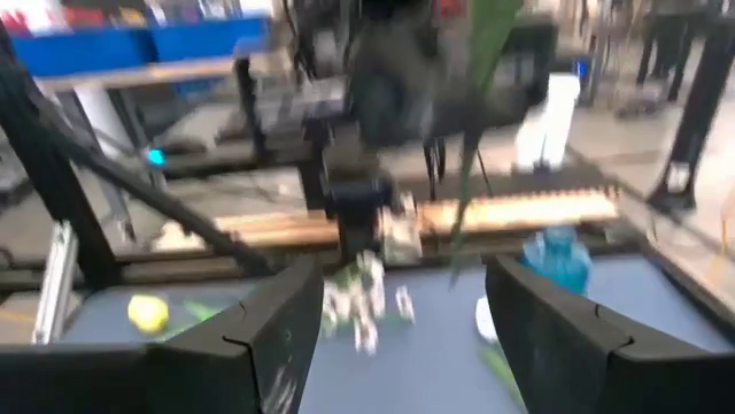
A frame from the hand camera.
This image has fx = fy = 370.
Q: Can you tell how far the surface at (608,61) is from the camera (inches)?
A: ~149.1 in
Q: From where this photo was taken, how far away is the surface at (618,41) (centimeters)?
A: ~369.1 cm
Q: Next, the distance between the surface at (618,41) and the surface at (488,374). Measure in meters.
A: ~4.491 m
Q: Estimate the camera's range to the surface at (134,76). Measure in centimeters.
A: ~165.7 cm
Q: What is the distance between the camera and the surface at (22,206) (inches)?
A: ~101.3 in
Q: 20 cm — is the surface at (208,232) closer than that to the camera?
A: no
